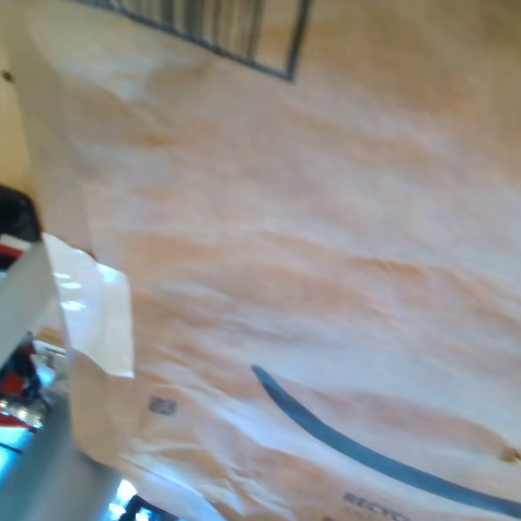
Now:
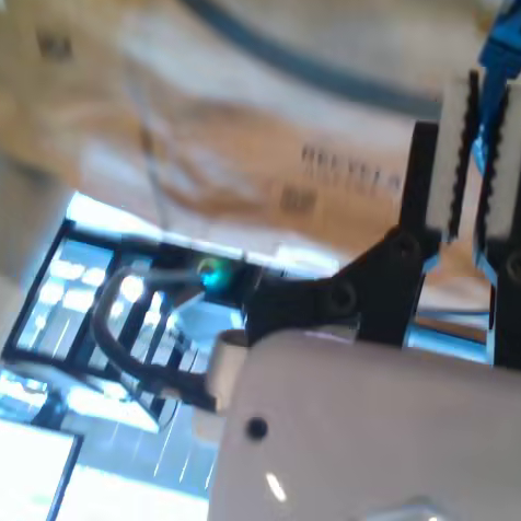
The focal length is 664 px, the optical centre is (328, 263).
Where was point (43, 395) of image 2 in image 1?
out of view
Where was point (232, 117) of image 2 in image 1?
[292, 467]
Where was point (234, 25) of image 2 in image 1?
[311, 421]
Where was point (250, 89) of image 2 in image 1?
[312, 455]
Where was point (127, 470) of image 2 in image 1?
out of view
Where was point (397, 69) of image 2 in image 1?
[433, 467]
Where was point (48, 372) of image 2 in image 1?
out of view
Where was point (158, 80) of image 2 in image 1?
[238, 437]
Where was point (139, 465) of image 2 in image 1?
out of view
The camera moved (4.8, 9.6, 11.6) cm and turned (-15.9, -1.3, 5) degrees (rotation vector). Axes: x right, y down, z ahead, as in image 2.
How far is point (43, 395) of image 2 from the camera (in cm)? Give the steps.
In image 1: out of view, so can't triangulate
Depth by eye ≈ 231.5 cm
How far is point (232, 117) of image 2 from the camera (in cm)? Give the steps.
In image 1: (292, 467)
Lens distortion: small
Without the rotation = (292, 467) rotated by (15.9, 1.3, -5) degrees = (318, 278)
Shift in y = 278 - 117 = 161 px
Pixels from centre = 278 - 263 = 15 px
Depth = (focal length * move down - pixels from centre * move ahead) / shift = (664 * 9.6 - 15 * 11.6) / 161 = (6374.4 - 174) / 161 = 6200.4 / 161 = 38.5 cm
